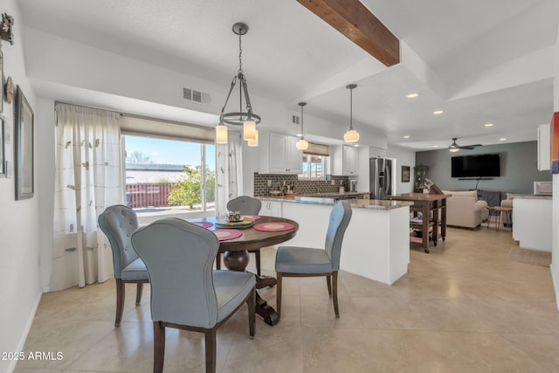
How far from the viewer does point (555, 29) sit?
229 cm

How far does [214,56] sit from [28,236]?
2348mm

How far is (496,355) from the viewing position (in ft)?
5.03

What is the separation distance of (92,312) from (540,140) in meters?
5.20

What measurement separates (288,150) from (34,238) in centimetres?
352

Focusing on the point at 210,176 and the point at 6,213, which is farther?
the point at 210,176

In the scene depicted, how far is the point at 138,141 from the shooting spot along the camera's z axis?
3232mm

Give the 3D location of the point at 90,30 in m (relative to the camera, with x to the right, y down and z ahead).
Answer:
(-1.63, -1.35, 2.04)

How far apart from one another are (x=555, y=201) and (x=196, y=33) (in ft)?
12.8

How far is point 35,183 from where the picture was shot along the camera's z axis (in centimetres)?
235

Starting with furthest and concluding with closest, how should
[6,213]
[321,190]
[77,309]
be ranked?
[321,190] > [77,309] > [6,213]

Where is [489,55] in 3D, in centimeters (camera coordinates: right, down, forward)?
(243, -151, 273)

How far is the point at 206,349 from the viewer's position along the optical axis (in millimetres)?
1288

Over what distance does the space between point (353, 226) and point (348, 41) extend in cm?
201

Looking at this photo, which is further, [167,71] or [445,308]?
[167,71]

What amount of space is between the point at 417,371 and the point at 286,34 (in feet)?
9.06

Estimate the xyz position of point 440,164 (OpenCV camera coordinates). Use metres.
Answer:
(5.94, -0.80, 8.71)

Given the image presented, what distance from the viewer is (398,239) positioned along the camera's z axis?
2721mm

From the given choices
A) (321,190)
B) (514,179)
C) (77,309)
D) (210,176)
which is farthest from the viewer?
(514,179)

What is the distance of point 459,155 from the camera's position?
27.2 feet

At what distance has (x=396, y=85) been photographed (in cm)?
290

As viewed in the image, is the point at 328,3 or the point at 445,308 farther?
the point at 445,308

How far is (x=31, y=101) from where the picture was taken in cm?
217
